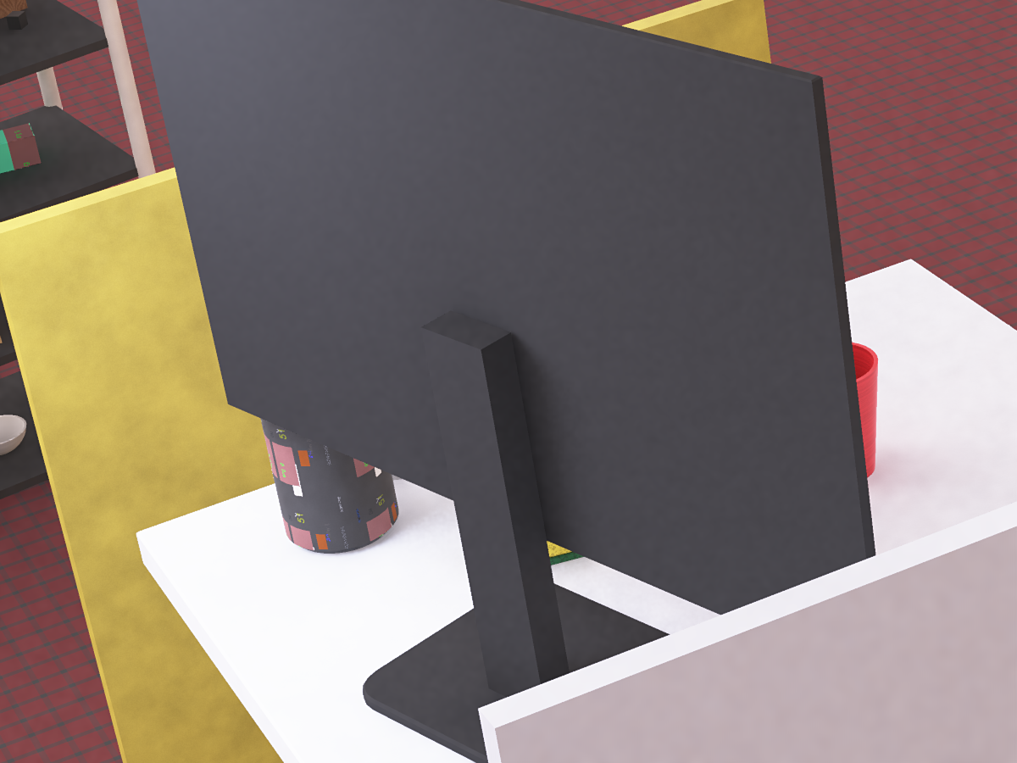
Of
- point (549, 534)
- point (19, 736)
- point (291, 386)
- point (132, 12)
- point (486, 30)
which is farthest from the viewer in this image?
point (132, 12)

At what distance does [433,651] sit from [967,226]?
2142 millimetres

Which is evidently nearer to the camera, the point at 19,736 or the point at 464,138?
the point at 464,138

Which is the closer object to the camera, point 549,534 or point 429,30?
point 429,30

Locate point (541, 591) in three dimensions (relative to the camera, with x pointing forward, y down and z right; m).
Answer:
(1.924, 0.133, 0.021)

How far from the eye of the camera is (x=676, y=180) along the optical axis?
5.468ft

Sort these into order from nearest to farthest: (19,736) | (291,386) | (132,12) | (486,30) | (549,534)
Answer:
(486,30)
(549,534)
(291,386)
(19,736)
(132,12)

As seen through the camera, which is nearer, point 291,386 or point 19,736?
point 291,386

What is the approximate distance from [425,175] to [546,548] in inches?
9.92

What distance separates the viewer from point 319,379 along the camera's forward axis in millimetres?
2037

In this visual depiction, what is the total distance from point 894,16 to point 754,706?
130.23 inches

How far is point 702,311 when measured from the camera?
1.701 meters

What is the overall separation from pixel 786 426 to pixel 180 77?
0.534 meters

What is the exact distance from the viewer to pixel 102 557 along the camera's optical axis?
8.329 ft

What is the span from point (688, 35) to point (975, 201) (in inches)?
63.29

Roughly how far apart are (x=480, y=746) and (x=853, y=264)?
2148 millimetres

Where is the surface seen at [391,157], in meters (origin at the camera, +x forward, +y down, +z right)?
(1.861, -0.137, -0.072)

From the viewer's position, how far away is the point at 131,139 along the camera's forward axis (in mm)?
3716

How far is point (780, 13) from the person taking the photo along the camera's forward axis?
4.793 meters

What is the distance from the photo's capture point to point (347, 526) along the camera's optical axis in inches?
85.80

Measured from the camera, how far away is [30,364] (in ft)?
8.015

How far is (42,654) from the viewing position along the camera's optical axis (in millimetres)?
3464

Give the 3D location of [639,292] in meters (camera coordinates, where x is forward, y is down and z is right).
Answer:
(1.735, -0.051, 0.075)
